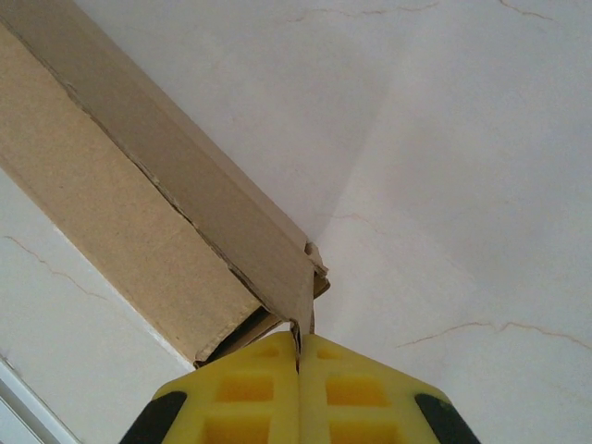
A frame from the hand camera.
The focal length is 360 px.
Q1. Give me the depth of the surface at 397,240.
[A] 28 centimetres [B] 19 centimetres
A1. A

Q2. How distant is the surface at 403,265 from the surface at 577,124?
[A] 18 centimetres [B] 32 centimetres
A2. A

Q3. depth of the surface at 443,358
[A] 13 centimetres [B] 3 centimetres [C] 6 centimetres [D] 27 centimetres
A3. D

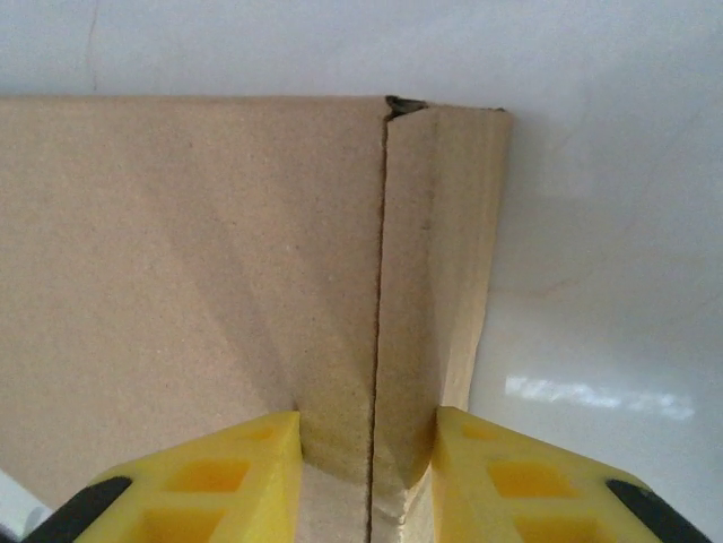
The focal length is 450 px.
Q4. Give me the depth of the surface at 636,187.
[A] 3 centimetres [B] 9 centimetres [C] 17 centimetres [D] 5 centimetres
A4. B

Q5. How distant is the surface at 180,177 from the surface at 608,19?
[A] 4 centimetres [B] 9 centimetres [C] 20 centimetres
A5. B

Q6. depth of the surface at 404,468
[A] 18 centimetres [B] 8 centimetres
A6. B

